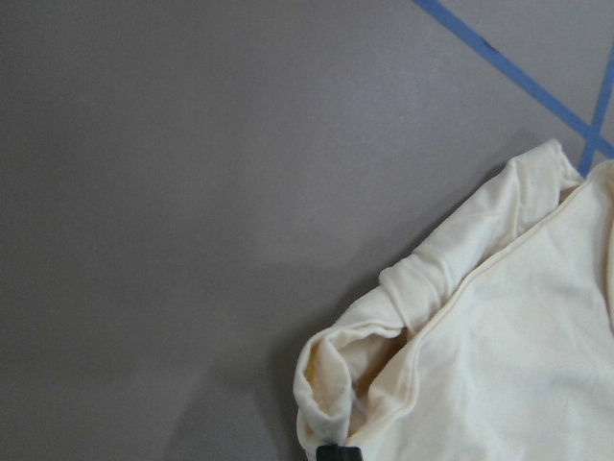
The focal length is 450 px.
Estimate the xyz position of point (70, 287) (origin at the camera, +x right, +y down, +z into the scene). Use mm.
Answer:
(-98, 22, 184)

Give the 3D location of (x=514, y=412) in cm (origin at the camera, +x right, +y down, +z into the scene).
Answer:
(11.0, 9.5, 23.6)

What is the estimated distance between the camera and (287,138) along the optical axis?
0.747 feet

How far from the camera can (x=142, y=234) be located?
0.647 feet

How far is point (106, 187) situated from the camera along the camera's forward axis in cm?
19.3

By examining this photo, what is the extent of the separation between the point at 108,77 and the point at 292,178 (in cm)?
9.5

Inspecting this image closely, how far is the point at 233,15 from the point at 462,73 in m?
0.146

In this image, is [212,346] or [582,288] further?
[582,288]

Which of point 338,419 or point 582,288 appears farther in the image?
point 582,288

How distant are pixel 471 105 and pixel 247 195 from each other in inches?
6.22

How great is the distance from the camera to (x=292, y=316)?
217 mm

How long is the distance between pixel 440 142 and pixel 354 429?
0.169m

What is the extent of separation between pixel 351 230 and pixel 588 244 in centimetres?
15.4

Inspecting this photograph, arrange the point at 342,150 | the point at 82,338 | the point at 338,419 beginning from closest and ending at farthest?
1. the point at 338,419
2. the point at 82,338
3. the point at 342,150

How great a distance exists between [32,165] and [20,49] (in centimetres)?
4.9

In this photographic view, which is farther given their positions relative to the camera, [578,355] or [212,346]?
[578,355]

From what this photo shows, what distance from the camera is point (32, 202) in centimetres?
18.2

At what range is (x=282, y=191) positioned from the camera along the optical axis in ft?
0.733

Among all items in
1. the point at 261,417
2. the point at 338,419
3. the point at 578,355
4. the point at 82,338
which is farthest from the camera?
the point at 578,355

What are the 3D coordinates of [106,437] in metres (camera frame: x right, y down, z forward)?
(-0.082, 0.084, 0.183)

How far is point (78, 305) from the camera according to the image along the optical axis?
18.4cm

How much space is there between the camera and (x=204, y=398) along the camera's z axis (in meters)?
0.199

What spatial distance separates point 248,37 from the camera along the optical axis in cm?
22.6
